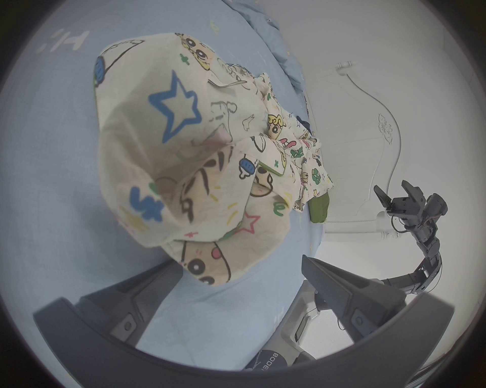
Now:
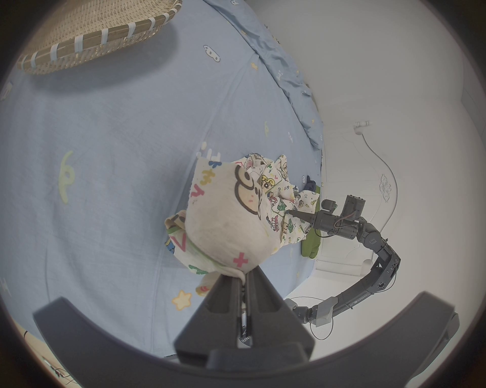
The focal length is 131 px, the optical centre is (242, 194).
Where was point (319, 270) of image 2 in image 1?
[329, 234]
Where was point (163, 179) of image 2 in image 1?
out of view
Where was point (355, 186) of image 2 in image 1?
[351, 130]
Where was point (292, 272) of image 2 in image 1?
[305, 248]
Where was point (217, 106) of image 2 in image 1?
out of view
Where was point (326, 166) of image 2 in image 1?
[313, 113]
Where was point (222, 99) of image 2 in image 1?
out of view
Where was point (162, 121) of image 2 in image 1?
out of view
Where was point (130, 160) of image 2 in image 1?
out of view
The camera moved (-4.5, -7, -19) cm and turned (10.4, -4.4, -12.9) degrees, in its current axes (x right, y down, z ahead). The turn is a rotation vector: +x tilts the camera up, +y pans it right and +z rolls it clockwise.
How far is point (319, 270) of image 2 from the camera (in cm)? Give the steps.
Same point in image 1: (329, 234)
Lens distortion: too large to triangulate
Depth ≈ 84.4 cm
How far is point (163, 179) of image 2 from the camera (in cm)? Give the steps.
Same point in image 1: out of view, so can't triangulate
Depth ≈ 15.5 cm
